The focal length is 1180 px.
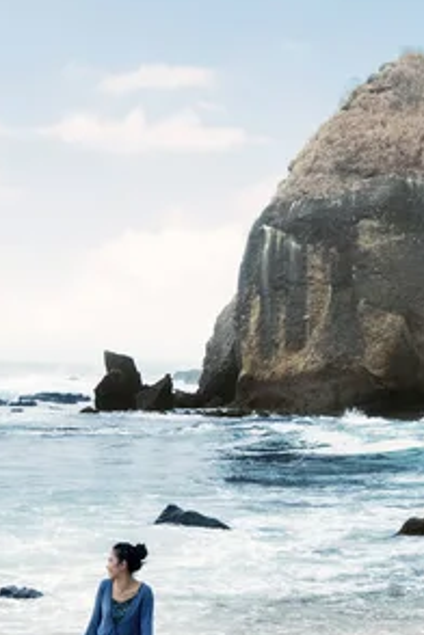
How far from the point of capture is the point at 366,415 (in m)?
54.8

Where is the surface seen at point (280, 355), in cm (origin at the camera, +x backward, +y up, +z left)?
(-5635, -177, -323)

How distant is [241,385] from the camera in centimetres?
5781

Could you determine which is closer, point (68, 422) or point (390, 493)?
point (390, 493)

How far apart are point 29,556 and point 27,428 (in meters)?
32.3

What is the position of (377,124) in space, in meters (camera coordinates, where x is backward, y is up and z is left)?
(-59.76, 9.89, -8.47)

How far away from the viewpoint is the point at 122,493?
26131 mm

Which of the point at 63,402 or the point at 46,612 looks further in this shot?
the point at 63,402

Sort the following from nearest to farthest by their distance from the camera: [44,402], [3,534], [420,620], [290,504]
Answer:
[420,620] < [3,534] < [290,504] < [44,402]

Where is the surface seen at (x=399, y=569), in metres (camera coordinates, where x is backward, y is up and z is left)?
(-16.77, -3.48, -2.61)

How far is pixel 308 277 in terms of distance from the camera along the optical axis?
56408 millimetres

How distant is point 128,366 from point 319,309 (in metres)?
13.0

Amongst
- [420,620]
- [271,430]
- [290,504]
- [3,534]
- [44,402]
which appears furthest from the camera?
[44,402]

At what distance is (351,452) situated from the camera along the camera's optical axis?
1473 inches

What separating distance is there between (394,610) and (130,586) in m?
6.56

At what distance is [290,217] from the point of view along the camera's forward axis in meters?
58.1

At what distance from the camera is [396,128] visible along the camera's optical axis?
59.0 m

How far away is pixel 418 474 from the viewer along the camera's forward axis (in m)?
31.0

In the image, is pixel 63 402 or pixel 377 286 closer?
pixel 377 286

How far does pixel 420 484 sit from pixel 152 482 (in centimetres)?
633

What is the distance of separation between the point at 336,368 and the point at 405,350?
10.9ft

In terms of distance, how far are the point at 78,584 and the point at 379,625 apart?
4.19 m

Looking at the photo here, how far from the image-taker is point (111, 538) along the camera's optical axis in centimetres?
1952
